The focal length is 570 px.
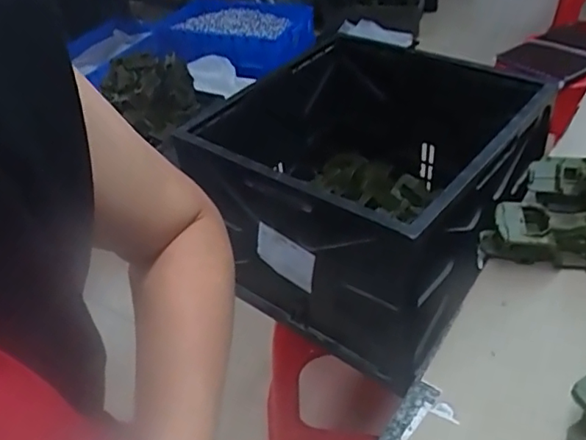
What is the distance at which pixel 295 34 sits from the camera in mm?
2576

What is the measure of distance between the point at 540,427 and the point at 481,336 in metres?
0.116

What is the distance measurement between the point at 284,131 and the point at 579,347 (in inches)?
24.89

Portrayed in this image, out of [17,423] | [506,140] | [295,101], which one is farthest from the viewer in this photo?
[295,101]

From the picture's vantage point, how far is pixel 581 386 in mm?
537

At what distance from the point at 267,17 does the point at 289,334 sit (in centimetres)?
190.7

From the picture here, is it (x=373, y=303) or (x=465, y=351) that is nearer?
(x=465, y=351)

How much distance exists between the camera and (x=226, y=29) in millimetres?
2574

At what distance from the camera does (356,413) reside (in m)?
1.093

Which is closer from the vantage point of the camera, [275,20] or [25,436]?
[25,436]

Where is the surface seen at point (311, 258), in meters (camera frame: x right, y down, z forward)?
(0.026, 0.055, 0.818)

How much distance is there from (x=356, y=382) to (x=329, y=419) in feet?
0.513

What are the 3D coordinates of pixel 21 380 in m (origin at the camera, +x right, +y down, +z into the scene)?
(-0.098, 0.058, 0.207)

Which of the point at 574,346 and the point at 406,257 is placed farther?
the point at 406,257

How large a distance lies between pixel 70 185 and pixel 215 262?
0.449ft

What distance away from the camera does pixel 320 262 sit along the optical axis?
0.807 m

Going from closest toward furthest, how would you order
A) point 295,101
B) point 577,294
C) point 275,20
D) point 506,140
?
point 577,294
point 506,140
point 295,101
point 275,20

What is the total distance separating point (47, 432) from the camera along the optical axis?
220 millimetres

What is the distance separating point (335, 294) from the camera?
835mm

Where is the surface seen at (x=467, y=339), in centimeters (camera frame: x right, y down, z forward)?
(19.7, 13.4, 64.3)

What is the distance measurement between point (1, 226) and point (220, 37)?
2474 mm

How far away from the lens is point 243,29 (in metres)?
2.712

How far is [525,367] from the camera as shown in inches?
23.86
